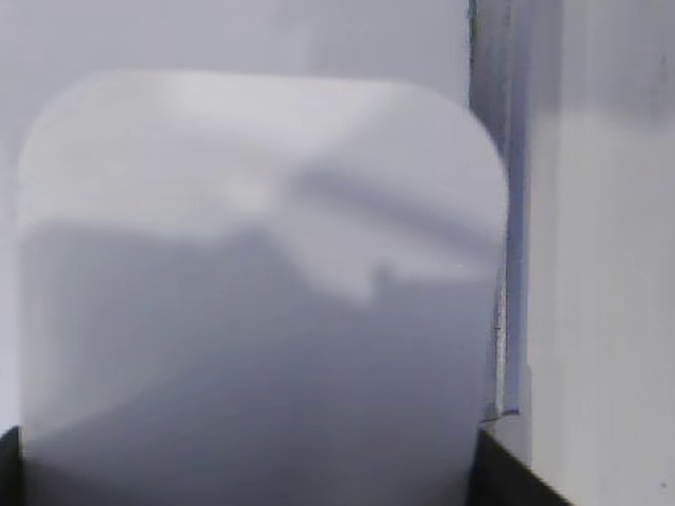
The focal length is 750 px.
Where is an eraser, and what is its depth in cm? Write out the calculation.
Pixel: (256, 354)
Edge pixels: (23, 389), (485, 389)
Size in pixels = 485 - 23 = 462 px
True size: about 6.2 cm
Distance = focal length * true size / size in pixels = 750 * 6.2 / 462 = 10.1 cm
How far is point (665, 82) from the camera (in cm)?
24.8
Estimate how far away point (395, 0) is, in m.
0.26
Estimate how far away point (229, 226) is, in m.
0.10
